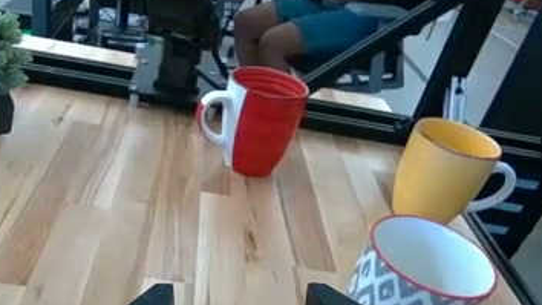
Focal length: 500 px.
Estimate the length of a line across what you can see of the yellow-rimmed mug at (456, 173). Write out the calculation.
Real size ≈ 12.7 cm
Edges: (400, 162), (515, 186)
Size in pixels = sqrt((515 - 400)^2 + (186 - 162)^2) = 117 px
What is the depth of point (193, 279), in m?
0.424
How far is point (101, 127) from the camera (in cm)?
61.6
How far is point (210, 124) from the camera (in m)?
0.627
